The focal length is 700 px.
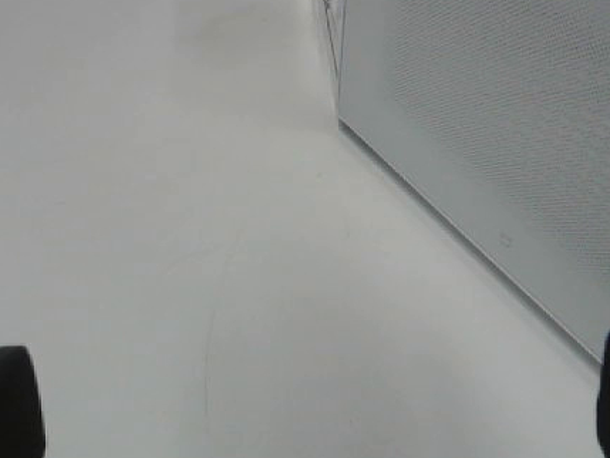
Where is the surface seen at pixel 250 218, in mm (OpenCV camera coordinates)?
(-37, -7, 485)

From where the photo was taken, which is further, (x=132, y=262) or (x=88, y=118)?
(x=88, y=118)

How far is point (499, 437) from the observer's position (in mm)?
386

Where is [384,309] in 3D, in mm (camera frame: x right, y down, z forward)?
(49, 50, 437)

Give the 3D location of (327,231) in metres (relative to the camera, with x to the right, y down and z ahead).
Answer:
(0.016, 0.001, 0.478)

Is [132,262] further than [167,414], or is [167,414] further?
[132,262]

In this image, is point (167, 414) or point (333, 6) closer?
point (167, 414)

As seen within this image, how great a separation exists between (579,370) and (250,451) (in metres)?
0.194

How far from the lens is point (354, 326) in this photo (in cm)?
43.0

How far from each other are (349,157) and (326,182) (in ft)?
0.106

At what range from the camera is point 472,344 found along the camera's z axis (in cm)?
42.3

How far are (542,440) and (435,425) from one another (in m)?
0.057

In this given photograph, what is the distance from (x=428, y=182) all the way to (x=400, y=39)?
0.328 ft

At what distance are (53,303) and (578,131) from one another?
1.043 ft

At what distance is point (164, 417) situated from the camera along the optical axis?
39.1 centimetres

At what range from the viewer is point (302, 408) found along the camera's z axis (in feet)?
1.295

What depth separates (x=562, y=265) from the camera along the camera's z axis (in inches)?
15.56

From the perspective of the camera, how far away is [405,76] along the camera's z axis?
17.32 inches

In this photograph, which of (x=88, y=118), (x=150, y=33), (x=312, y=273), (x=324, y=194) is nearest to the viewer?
(x=312, y=273)

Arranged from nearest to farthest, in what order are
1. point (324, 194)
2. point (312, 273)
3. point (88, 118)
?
point (312, 273), point (324, 194), point (88, 118)

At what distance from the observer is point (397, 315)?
0.435 meters

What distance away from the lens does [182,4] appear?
0.655 metres

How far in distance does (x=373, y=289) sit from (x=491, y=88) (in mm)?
146
